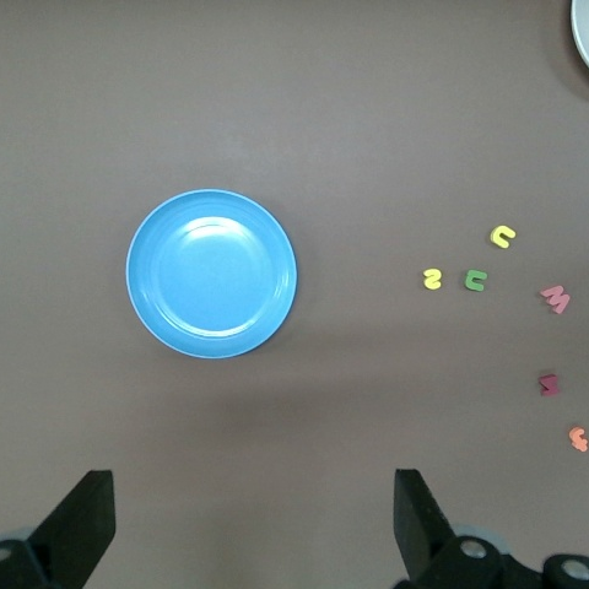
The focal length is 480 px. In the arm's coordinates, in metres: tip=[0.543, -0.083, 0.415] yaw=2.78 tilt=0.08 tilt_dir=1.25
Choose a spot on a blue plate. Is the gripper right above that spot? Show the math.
Blue plate: at (210, 258)
Spot straight below the gripper: (276, 293)
Offset right in the image ≈ -0.077 m
Offset up in the image ≈ 0.043 m
Image right, in the arm's axes = (cos(yaw), sin(yaw)) = (cos(2.78), sin(2.78)) = (-0.935, 0.354)
Image up, in the arm's axes = (-sin(yaw), cos(yaw)) = (-0.354, -0.935)
Move = offset right * image right + offset up * image up = -0.077 * (-0.935, 0.354) + 0.043 * (-0.354, -0.935) = (0.057, -0.067) m
New position = tip + move = (0.543, -0.083) + (0.057, -0.067) = (0.600, -0.150) m
Length of the move = sqrt(0.057^2 + (-0.067)^2) = 0.088 m
Lined up (within 0.02 m)? 0.088 >= 0.02, so no
